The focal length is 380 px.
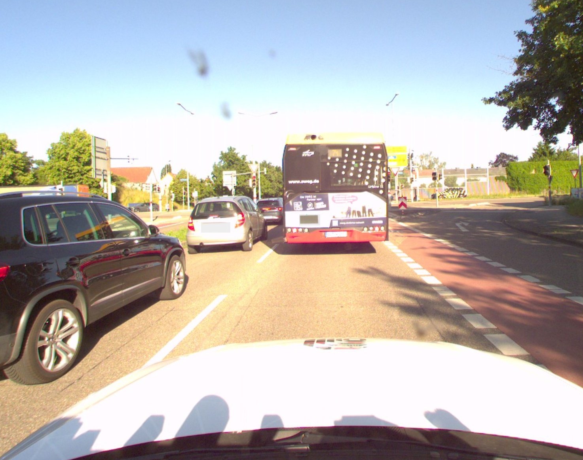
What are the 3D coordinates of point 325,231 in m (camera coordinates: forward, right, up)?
(9.26, 0.88, -0.04)

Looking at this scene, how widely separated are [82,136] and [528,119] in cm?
6249

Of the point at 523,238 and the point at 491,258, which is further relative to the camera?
the point at 523,238

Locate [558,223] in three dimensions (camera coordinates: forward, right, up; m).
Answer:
(14.32, 10.68, 0.23)

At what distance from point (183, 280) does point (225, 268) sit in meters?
2.13

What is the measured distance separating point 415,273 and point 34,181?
69870 mm

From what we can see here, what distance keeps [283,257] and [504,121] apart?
10.3 m

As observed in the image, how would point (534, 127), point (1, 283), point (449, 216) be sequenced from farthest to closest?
point (449, 216), point (534, 127), point (1, 283)

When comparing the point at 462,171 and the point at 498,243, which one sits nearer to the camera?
the point at 498,243

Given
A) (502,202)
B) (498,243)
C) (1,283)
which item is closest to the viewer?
(1,283)

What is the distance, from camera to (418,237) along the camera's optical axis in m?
12.8

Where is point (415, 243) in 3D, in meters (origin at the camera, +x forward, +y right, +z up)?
(11.17, 3.74, -0.41)

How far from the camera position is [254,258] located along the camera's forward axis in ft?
31.6

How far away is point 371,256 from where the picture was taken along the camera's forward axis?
9.28 m

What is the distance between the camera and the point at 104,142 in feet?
111

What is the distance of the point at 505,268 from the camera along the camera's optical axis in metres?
7.35

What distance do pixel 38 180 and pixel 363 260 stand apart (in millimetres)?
74471

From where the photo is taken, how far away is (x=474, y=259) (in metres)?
8.38

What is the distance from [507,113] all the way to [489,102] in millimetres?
781

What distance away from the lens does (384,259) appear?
878cm

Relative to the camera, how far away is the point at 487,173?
6147 centimetres

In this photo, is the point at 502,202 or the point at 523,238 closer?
the point at 523,238

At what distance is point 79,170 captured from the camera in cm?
5848
